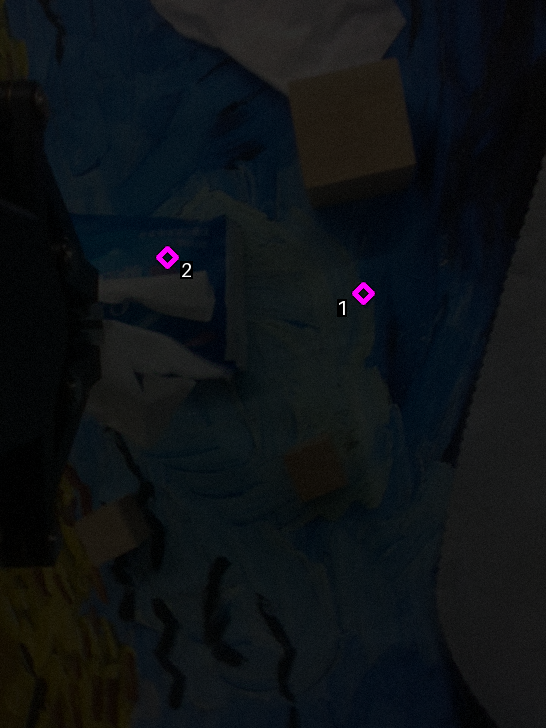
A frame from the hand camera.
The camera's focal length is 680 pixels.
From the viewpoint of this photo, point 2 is 38.8 centimeters away.
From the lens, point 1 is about 42.5 centimeters away.
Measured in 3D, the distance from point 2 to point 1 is 12.3 centimeters.
